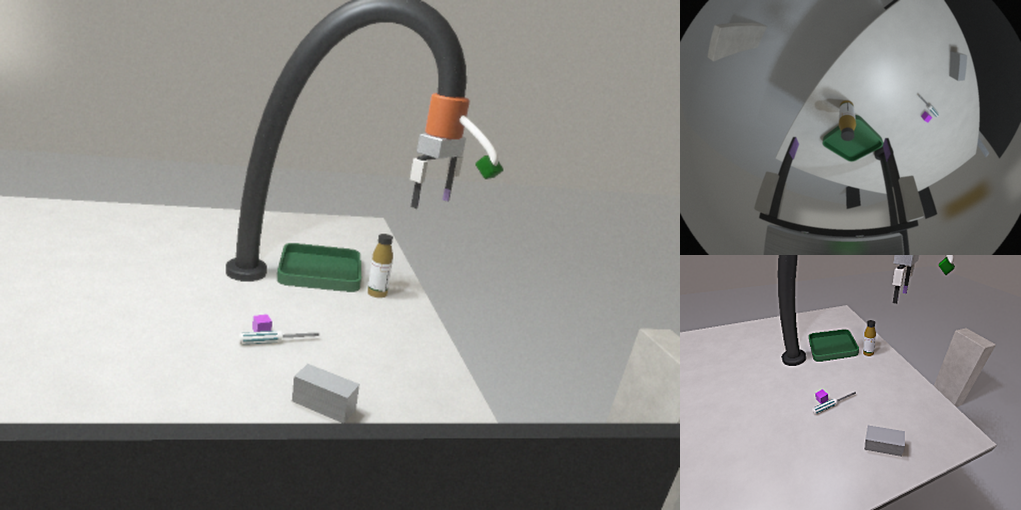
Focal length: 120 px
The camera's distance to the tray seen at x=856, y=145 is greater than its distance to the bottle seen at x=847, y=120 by 0.207 m.
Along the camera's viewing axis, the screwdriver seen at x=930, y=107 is 0.353 m out.
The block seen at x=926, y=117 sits 0.372 m from the camera.
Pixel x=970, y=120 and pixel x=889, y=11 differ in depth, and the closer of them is pixel x=889, y=11.
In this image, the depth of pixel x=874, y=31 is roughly 0.222 m.
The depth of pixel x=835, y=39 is 0.919 m.
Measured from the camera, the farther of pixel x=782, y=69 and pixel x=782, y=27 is pixel x=782, y=69.
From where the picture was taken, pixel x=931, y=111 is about 0.364 m away.
